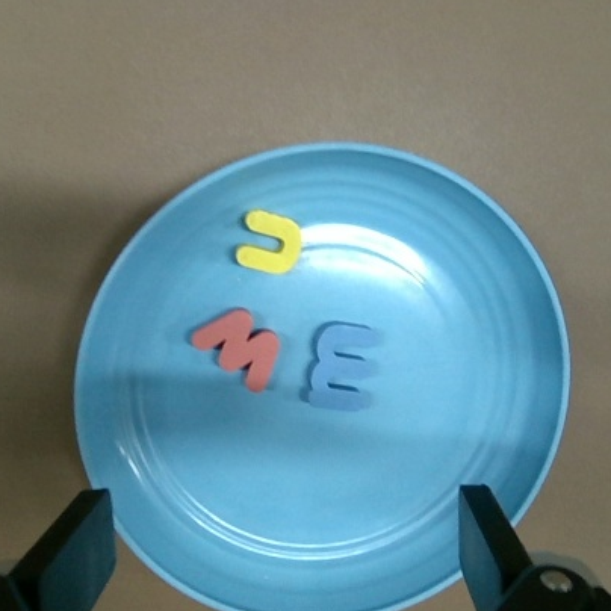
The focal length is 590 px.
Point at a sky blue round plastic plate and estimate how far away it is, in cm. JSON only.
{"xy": [474, 309], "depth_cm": 25.2}
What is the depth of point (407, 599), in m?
0.244
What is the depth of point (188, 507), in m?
0.241
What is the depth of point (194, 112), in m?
0.231
